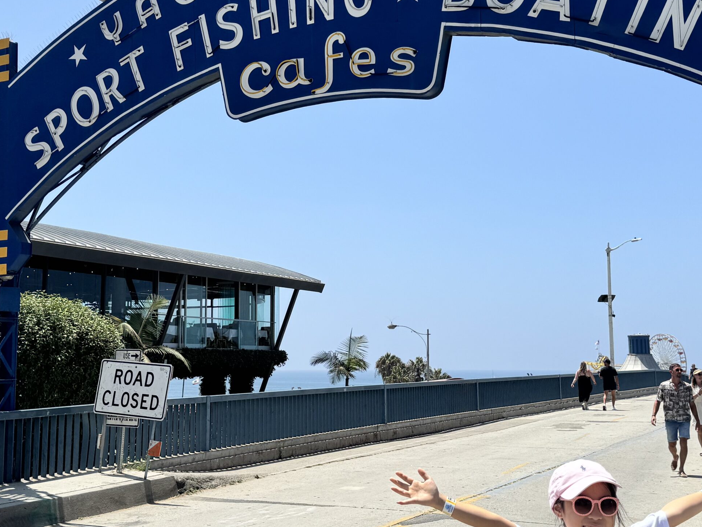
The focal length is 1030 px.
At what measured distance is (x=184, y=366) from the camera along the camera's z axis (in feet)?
94.6

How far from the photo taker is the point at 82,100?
1417 cm

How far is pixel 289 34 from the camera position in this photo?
1280 cm

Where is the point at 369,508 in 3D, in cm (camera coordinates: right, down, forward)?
(23, 306, 1297)

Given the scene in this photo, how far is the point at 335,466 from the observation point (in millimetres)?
18016

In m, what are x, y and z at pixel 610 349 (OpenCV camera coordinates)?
(12.37, 4.07, 49.60)

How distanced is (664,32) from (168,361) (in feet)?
66.8

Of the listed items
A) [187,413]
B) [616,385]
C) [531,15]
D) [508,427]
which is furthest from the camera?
[616,385]

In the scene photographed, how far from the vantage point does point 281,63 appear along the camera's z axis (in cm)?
1282

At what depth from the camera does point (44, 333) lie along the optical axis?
62.6 ft

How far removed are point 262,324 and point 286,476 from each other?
20430 mm

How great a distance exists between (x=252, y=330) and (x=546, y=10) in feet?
85.7

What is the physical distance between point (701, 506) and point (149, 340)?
27.7 metres

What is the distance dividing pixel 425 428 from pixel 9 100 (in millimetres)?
13885

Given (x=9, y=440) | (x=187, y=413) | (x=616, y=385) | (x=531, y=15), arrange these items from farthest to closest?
(x=616, y=385), (x=187, y=413), (x=9, y=440), (x=531, y=15)

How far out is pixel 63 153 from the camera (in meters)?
14.3

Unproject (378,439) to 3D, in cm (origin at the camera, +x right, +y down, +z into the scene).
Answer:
(61, 389, 2290)

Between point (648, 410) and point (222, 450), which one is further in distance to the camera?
point (648, 410)

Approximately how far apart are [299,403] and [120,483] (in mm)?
6407

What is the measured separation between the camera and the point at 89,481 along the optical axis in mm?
13982

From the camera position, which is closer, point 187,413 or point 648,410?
point 187,413

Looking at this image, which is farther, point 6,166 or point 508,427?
point 508,427

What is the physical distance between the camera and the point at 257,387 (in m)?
37.8
